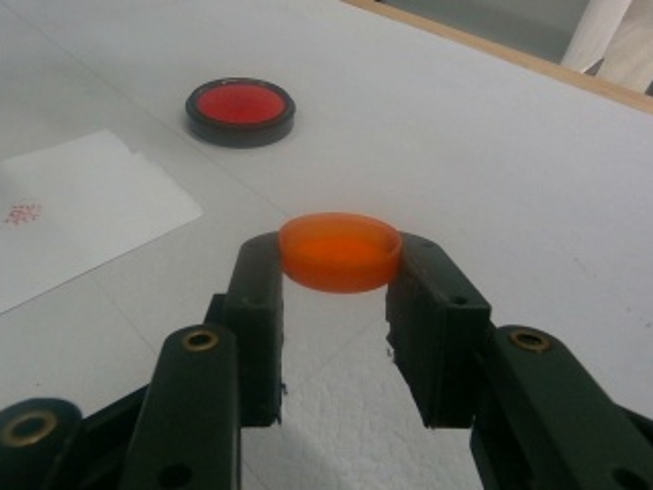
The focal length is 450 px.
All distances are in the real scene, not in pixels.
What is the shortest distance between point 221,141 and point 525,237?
6.88 inches

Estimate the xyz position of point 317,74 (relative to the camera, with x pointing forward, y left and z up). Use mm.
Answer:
(346, 8, 133)

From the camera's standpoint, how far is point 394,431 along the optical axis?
150mm

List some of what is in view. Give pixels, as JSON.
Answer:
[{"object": "shallow orange cap", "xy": [339, 250]}]

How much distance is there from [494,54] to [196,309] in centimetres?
42.1

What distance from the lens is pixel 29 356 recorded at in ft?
0.50

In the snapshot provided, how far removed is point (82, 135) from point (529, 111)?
307mm

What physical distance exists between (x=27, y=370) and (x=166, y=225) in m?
0.09

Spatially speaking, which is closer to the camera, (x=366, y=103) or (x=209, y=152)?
(x=209, y=152)

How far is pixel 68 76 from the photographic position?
0.30 meters

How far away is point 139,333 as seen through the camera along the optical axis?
16.5 cm

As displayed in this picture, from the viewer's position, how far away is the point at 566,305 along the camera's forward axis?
0.20m

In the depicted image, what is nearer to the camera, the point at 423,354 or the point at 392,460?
the point at 423,354

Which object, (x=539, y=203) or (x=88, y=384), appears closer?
(x=88, y=384)

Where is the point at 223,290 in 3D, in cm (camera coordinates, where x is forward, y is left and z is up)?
(18.4, 4.4, -1.9)

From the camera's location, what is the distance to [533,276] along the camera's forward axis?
212 millimetres

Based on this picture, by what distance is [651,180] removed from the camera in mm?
283

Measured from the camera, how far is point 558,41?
141.9cm
